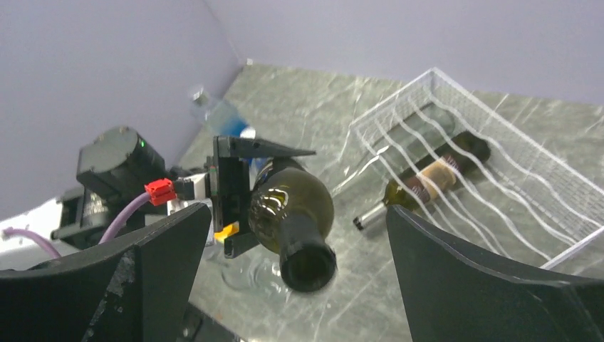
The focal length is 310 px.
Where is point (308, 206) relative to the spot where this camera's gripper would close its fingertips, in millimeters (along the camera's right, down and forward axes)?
(7, 9, 81)

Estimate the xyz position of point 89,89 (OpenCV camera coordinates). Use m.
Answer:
(-0.507, -0.186, 0.710)

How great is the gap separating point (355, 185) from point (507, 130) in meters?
0.312

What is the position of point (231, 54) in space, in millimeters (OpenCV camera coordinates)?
(-260, -391, 1046)

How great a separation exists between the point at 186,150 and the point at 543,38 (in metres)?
0.930

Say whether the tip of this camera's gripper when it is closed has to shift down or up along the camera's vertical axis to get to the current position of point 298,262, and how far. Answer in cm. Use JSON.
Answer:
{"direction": "down", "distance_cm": 3.0}

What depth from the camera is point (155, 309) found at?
0.323 ft

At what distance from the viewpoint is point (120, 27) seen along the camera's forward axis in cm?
73.4

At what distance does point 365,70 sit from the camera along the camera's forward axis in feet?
2.743

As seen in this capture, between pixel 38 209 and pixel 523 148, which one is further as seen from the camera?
pixel 523 148

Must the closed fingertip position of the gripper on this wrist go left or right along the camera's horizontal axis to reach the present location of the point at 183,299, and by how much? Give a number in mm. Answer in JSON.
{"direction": "left", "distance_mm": 43}

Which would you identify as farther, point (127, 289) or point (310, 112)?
point (310, 112)

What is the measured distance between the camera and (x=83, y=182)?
0.995 ft

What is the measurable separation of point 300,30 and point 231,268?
0.627 meters

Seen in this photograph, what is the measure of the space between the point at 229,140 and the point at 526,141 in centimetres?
54.5

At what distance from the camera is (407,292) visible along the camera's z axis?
0.384 ft

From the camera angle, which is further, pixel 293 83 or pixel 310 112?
pixel 293 83

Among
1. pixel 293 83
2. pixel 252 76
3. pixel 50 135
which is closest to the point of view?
pixel 50 135

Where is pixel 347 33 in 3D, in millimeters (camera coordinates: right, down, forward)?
(99, -333, 754)

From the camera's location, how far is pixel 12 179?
63.2 centimetres

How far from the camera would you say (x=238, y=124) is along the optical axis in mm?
617

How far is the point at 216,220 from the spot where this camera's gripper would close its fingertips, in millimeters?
187

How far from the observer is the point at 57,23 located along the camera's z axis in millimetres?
632

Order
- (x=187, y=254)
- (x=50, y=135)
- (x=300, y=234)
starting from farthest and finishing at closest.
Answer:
(x=50, y=135)
(x=300, y=234)
(x=187, y=254)

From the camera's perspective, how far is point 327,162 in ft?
2.478

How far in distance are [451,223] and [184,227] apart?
0.579m

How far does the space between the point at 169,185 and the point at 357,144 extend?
0.550 m
